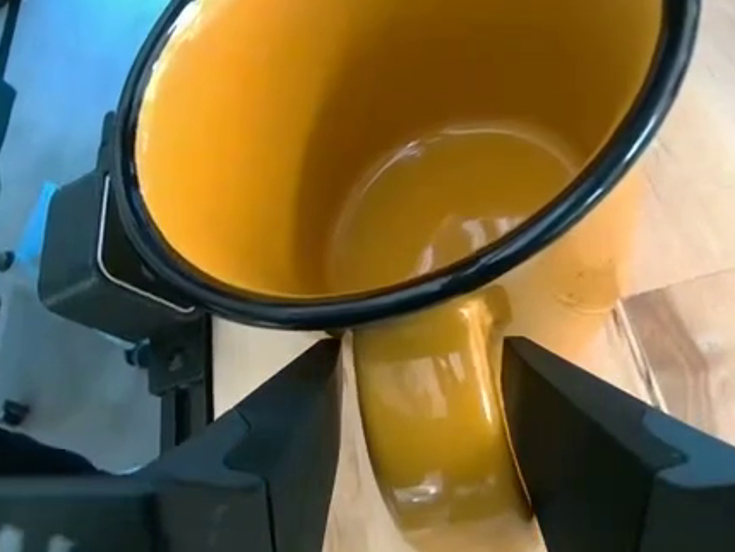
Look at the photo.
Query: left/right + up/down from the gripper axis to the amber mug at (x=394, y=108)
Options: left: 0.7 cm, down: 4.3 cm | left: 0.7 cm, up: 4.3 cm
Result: left: 0.7 cm, up: 4.3 cm
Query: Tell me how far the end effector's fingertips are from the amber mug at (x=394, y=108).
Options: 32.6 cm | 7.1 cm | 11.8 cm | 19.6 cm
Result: 7.1 cm
